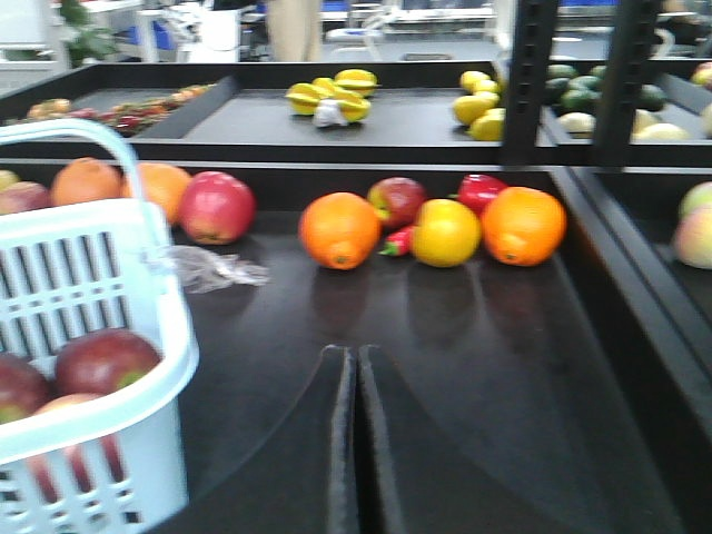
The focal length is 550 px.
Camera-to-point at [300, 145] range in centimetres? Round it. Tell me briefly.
Close to 91 cm.
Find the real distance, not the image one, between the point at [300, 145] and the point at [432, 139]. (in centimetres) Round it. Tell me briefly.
34 cm or so.
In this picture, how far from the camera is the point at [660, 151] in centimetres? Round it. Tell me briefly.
The point at [660, 151] sits about 85 cm away.
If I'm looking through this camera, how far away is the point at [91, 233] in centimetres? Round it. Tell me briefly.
That's 48 cm.
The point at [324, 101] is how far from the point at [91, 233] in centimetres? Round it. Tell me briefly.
Straight line: 82 cm.
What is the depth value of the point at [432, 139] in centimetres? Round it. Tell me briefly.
About 113 cm from the camera.
